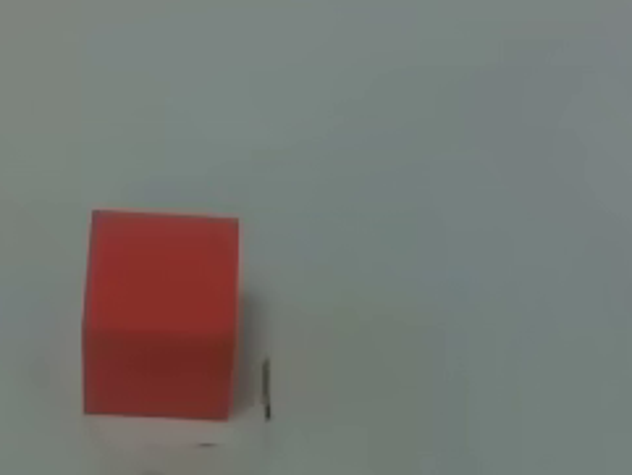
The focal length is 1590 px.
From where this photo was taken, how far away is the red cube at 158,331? ~41 cm
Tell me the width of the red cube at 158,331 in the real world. ~4 cm
